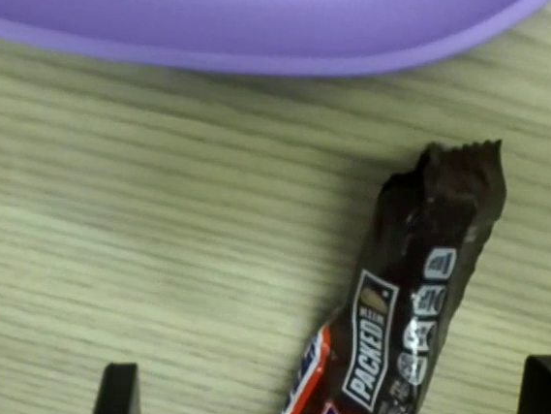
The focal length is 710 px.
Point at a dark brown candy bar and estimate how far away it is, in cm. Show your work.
Position in the image: (373, 350)
Edges: (328, 320), (435, 364)
Size in pixels = sqrt((435 - 328)^2 + (364 - 320)^2) = 116 px
Real size ≈ 2.8 cm
Depth = focal length * real size / size in pixels = 710 * 2.8 / 116 = 17.1 cm
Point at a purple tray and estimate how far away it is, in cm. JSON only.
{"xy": [270, 20], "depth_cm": 16.0}
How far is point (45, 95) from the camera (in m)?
0.177
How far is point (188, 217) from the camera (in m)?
0.186
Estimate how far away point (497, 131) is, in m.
0.173
